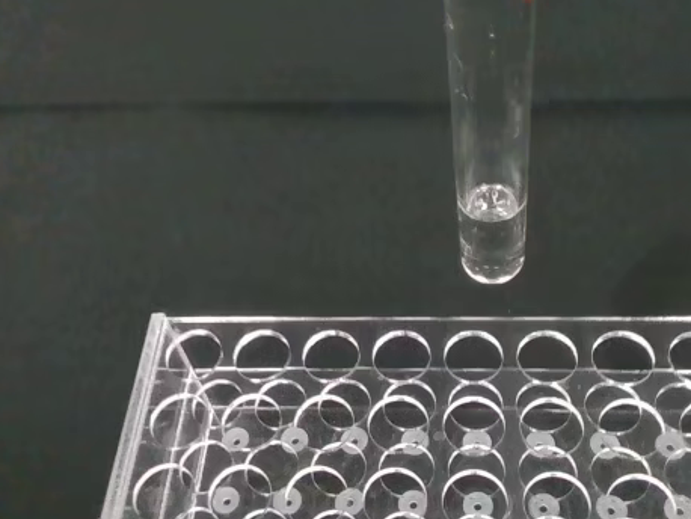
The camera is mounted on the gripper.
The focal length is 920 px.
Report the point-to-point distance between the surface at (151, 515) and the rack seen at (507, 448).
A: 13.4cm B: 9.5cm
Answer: A
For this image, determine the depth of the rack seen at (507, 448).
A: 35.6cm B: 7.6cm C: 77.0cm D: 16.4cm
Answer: A
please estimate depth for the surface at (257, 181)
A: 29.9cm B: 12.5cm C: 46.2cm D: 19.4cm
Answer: C
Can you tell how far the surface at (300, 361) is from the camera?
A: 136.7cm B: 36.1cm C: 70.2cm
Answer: B
